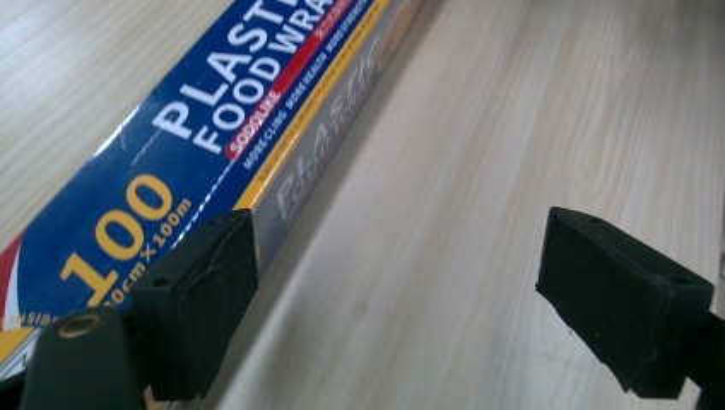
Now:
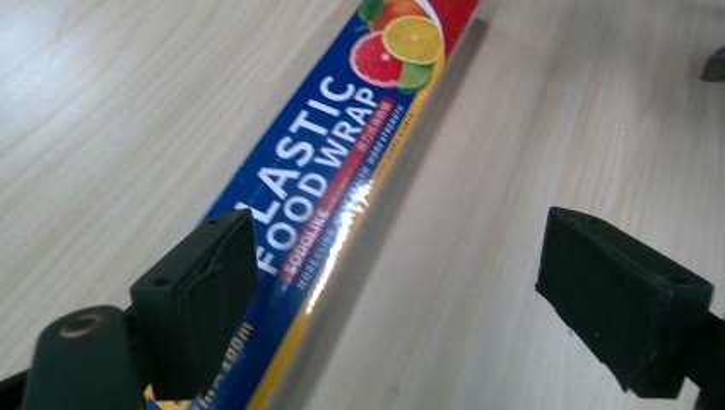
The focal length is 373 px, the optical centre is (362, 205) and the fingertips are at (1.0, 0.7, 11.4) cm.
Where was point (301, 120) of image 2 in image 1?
[256, 8]
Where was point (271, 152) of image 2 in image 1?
[221, 39]
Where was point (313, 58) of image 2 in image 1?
out of view
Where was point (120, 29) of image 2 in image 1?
out of view
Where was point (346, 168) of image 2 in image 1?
[302, 53]
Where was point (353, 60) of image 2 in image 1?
out of view
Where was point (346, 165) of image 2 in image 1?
[303, 50]
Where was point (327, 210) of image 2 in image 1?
[280, 93]
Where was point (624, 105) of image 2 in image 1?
[611, 31]
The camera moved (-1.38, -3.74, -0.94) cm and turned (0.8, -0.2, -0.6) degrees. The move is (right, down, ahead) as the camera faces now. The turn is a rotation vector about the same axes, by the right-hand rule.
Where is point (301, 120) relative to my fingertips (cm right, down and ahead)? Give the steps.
Match in image 1: (256, 8)
Lens distortion: small
With the camera's turn undone = (256, 8) rotated by (-0.8, 0.2, 0.6) degrees = (260, 14)
Shift in y = 14 - 120 = -106 px
Pixels from centre = 14 - 205 = -191 px
Depth = (focal length * move down - pixels from centre * move ahead) / shift = (373 * (-3.74) - (-191) * (-0.94)) / (-106) = (-1395.02 - 179.54) / (-106) = -1574.56 / (-106) = 14.9 cm
Right of the camera = (x - centre x) * depth / focal length = (301 - 362) * 14.9 / 373 = -2.4 cm
Down from the camera = (y - centre y) * depth / focal length = (120 - 205) * 14.9 / 373 = -3.4 cm
Offset = (right, down, depth) - fingertips = (-2.4, -3.4, 14.9) - (1.0, 0.7, 11.4) = (-3.4, -4.1, 3.5) cm
Between the fingers? no
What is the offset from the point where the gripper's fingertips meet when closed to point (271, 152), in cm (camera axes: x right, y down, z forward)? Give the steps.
Match in image 1: (221, 39)
Lens distortion: small
With the camera's turn undone = (221, 39) rotated by (-0.8, 0.2, 0.6) degrees = (225, 44)
Shift in y = 44 - 152 = -108 px
Pixels from centre = 44 - 205 = -161 px
Depth = (focal length * move down - pixels from centre * move ahead) / shift = (373 * (-3.74) - (-161) * (-0.94)) / (-108) = (-1395.02 - 151.34) / (-108) = -1546.36 / (-108) = 14.3 cm
Right of the camera = (x - centre x) * depth / focal length = (271 - 362) * 14.3 / 373 = -3.5 cm
Down from the camera = (y - centre y) * depth / focal length = (152 - 205) * 14.3 / 373 = -2.0 cm
Offset = (right, down, depth) - fingertips = (-3.5, -2.0, 14.3) - (1.0, 0.7, 11.4) = (-4.5, -2.7, 2.9) cm
Between the fingers? no
